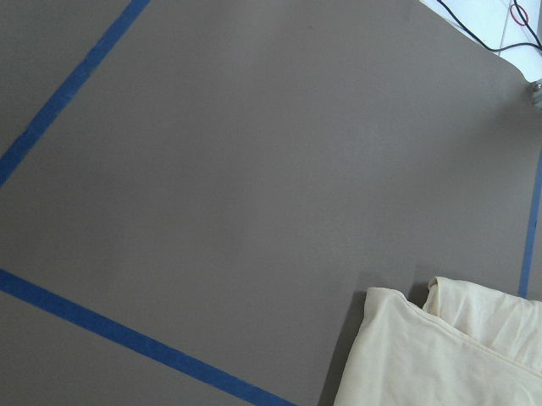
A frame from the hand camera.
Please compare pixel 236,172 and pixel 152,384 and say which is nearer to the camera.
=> pixel 152,384
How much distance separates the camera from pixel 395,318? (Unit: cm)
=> 28.8
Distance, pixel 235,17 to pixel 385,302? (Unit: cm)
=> 24.7
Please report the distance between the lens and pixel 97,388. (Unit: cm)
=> 21.5
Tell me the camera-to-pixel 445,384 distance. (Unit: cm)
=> 29.7
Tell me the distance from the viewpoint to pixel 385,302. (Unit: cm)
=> 28.4
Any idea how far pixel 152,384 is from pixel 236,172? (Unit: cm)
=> 14.4
